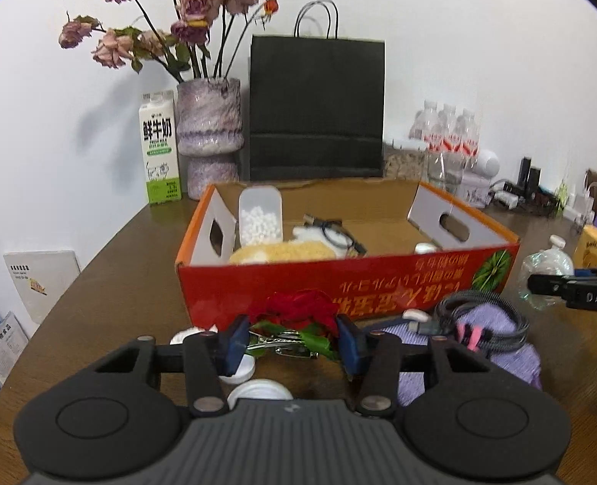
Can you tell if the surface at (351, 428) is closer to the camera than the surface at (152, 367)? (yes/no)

Yes.

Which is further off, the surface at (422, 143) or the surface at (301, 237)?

The surface at (422, 143).

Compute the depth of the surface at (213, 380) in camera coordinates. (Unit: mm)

68 mm.

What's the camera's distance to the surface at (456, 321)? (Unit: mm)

176 mm.

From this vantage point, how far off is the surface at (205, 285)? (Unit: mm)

195 mm.

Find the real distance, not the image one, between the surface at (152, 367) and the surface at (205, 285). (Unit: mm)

122 mm.

